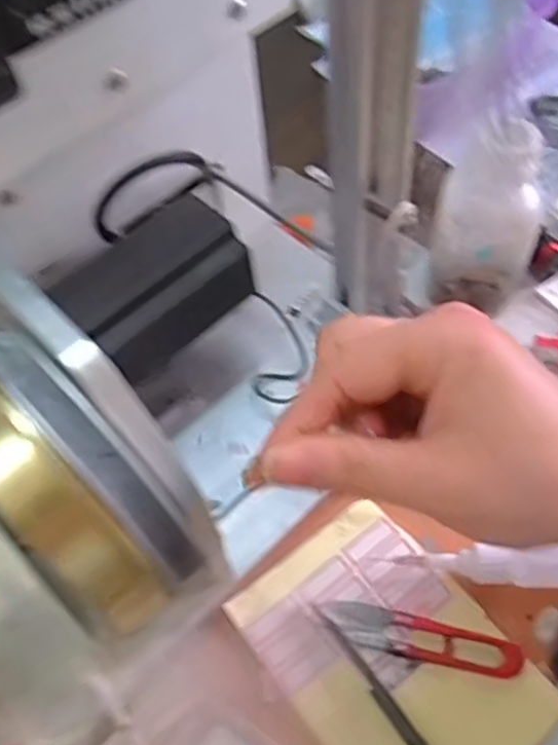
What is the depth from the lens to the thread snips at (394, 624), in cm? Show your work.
Edges: (321, 616), (525, 664)
Physical size parallel to the image plane: about 11.0 cm
Apparent size = sqrt((525 - 321)^2 + (664 - 616)^2) = 210 px
Focal length: about 690 px
Distance = focal length * physical size / apparent size = 690 * 11.0 / 210 = 36.1 cm
